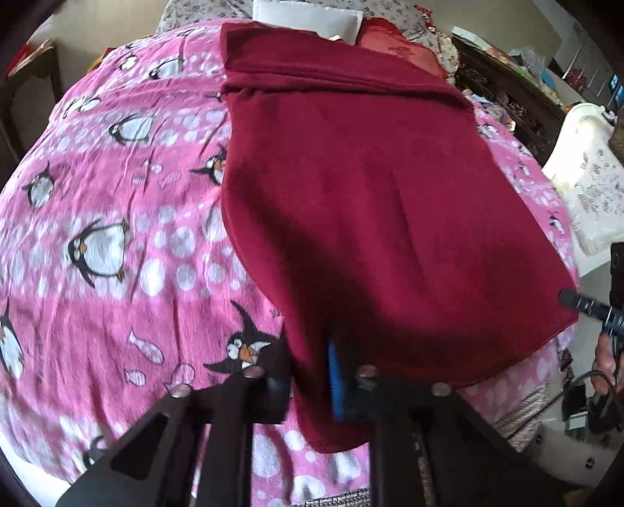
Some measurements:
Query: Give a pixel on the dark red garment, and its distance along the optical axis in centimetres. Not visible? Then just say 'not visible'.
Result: (351, 187), 16.7 cm
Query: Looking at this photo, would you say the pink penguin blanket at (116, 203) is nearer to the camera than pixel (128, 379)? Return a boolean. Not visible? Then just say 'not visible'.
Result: false
